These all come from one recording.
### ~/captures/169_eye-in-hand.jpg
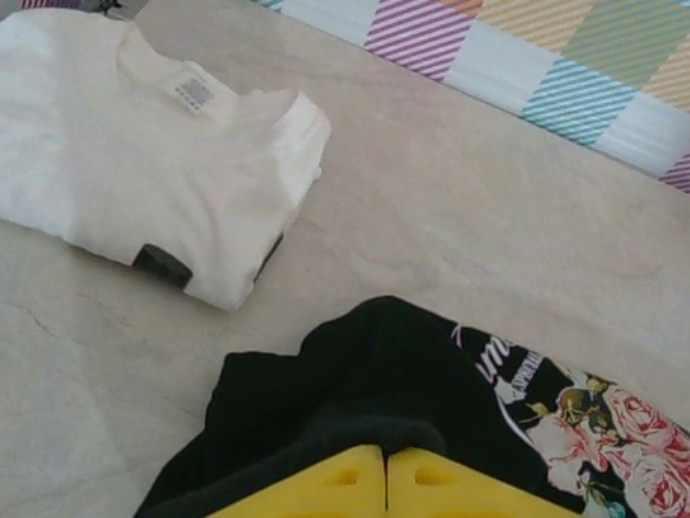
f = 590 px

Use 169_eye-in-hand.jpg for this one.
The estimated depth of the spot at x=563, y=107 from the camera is fifty-eight centimetres.
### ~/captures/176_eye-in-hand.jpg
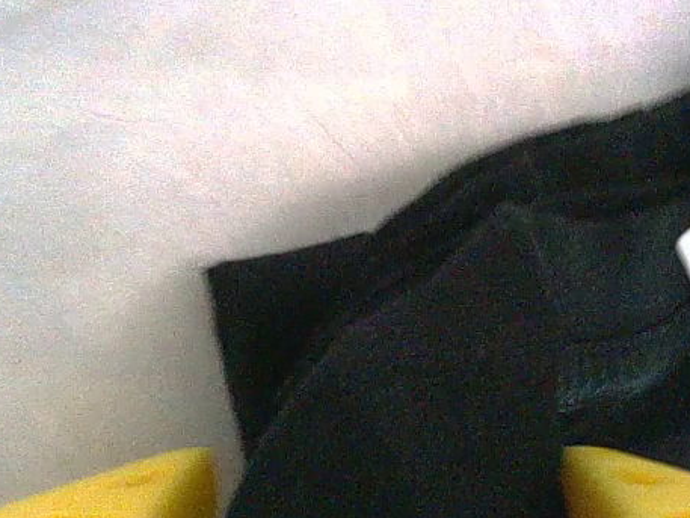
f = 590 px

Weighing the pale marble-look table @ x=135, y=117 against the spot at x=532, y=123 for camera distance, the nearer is the pale marble-look table @ x=135, y=117.
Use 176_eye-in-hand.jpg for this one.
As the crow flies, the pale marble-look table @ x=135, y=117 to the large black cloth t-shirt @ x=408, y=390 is six centimetres.
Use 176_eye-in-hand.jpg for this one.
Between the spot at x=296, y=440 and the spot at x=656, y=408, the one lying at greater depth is the spot at x=656, y=408.
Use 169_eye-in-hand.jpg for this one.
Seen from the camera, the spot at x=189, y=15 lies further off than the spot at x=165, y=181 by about sixteen centimetres.
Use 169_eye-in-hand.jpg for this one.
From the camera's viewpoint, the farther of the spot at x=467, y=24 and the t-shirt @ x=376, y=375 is the spot at x=467, y=24.
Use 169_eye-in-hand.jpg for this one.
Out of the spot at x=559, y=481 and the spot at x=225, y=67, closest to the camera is the spot at x=559, y=481.
